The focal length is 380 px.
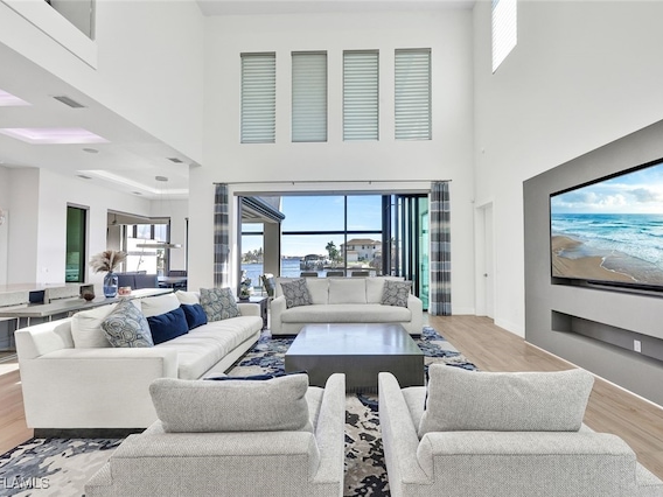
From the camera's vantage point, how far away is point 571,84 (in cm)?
401

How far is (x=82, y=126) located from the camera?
521 cm

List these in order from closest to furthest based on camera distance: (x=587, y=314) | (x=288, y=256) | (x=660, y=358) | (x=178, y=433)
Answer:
(x=178, y=433) → (x=660, y=358) → (x=587, y=314) → (x=288, y=256)

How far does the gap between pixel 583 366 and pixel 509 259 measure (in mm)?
2216

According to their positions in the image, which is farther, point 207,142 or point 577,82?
point 207,142

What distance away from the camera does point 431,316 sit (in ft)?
22.9

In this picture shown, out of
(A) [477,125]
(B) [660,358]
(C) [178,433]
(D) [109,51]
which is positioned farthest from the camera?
(A) [477,125]

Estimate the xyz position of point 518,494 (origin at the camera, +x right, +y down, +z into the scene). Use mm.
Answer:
(562, 737, 1118)

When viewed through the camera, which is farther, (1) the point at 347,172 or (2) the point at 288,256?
(2) the point at 288,256

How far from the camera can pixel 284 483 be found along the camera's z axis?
3.81ft

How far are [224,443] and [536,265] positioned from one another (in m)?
4.57

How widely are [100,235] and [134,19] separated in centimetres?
612

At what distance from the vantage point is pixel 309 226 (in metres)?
10.7

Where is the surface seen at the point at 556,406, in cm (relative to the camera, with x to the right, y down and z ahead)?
(72, 51, 120)

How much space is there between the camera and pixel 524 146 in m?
5.07

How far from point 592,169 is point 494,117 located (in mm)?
2953

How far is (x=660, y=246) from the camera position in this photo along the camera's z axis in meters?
2.79

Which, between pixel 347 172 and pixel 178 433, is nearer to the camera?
pixel 178 433

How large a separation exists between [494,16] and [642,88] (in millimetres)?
4017

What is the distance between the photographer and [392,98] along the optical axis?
24.2 ft

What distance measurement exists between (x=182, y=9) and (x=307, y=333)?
6.05 meters

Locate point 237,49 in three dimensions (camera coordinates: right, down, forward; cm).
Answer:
(-185, -393, 753)

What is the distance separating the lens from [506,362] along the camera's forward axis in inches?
157
